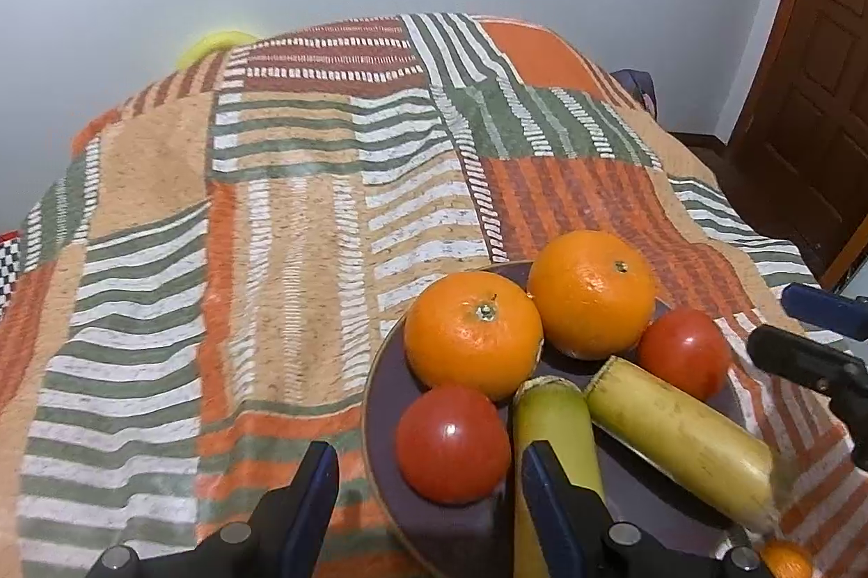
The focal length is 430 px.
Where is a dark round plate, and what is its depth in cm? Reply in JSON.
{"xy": [463, 544], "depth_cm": 15.6}
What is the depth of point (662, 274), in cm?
25.3
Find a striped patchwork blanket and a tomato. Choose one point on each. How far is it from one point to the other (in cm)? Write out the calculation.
Striped patchwork blanket: at (227, 250), depth ≈ 25.8 cm
Tomato: at (452, 438), depth ≈ 15.3 cm
Difference across the image ≈ 17.3 cm
Depth difference = 25.8 - 15.3 = 10.5 cm
Distance = √(difference across the image² + depth difference²) = √(17.3² + 10.5²) = 20.2 cm
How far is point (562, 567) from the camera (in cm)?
7.4
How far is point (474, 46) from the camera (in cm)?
40.4
